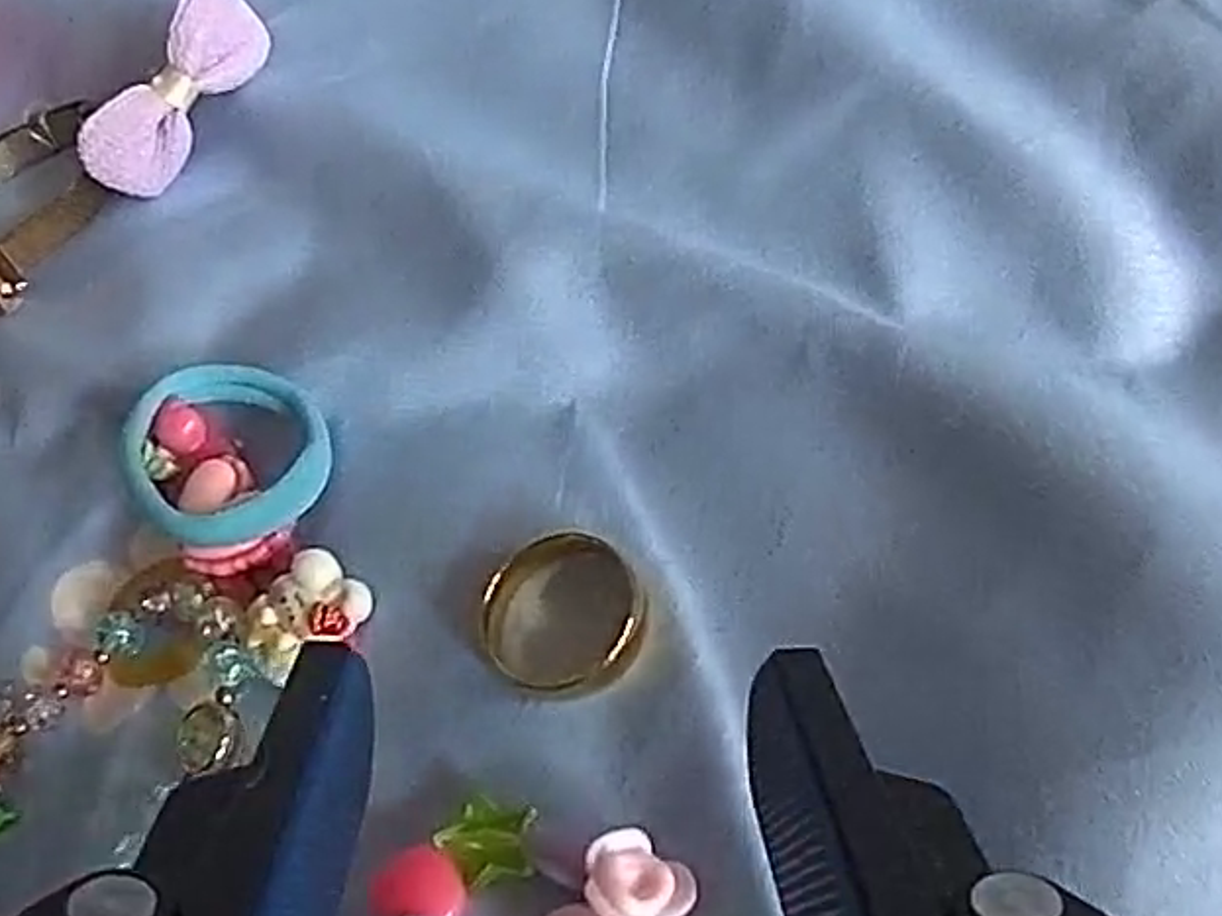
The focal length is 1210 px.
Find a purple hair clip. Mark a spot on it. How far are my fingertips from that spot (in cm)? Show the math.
Where the fingertips would meet: pixel (559, 696), depth ≈ 12.9 cm
Purple hair clip: pixel (136, 140), depth ≈ 23.9 cm
Ahead = object depth − fingertip depth = 23.9 − 12.9 = 11.0 cm
Right of the fingertips ≈ -8.7 cm
Down from the fingertips ≈ -8.3 cm
Total distance = √(ahead² + right² + down²) = √(11.0² + (-8.7)² + (-8.3)²) = 16.3 cm
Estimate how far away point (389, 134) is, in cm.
23.1
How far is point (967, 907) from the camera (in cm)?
7.6
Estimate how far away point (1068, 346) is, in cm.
15.8
